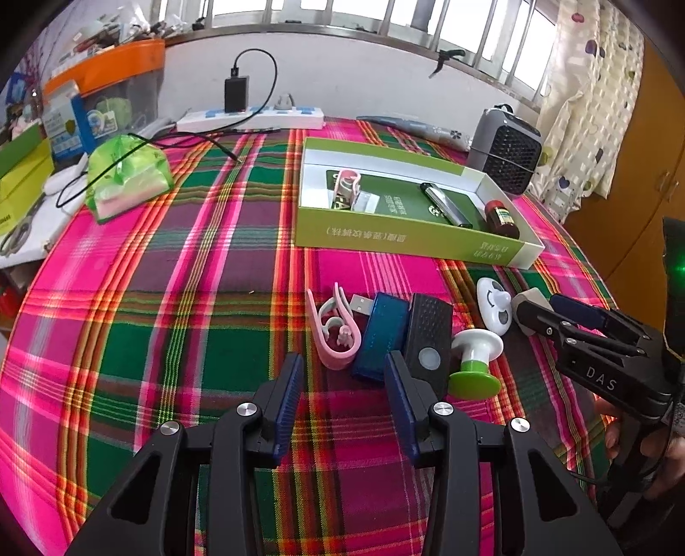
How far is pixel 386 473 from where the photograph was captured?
104 mm

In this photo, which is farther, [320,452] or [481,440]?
[320,452]

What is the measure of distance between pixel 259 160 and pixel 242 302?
202 millimetres

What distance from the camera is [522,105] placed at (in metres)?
0.523

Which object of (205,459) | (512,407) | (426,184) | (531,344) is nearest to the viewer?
(205,459)

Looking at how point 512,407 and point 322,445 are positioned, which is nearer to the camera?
point 322,445

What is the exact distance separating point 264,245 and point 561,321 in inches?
8.39

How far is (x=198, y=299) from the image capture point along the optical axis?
0.487ft

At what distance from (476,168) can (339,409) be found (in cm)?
35.2

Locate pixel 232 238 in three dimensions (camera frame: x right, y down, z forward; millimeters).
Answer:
(-82, -40, 186)

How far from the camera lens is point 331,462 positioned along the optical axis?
0.105 meters

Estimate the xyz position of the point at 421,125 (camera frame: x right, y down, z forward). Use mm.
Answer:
(160, -329, 432)

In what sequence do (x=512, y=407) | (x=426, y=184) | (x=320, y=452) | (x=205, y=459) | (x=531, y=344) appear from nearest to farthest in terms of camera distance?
(x=205, y=459) < (x=320, y=452) < (x=512, y=407) < (x=531, y=344) < (x=426, y=184)

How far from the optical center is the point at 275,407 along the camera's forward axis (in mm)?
78

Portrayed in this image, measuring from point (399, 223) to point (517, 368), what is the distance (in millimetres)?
136

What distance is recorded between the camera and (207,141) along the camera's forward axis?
0.310m

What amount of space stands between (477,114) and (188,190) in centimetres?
76.6

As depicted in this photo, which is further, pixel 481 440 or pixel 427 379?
pixel 427 379

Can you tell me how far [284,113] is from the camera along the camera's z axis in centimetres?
35.0

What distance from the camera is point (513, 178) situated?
0.302m

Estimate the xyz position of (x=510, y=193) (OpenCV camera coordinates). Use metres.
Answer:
(0.259, -0.149, 0.321)

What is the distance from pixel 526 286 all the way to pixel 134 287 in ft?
1.091

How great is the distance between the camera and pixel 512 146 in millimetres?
266
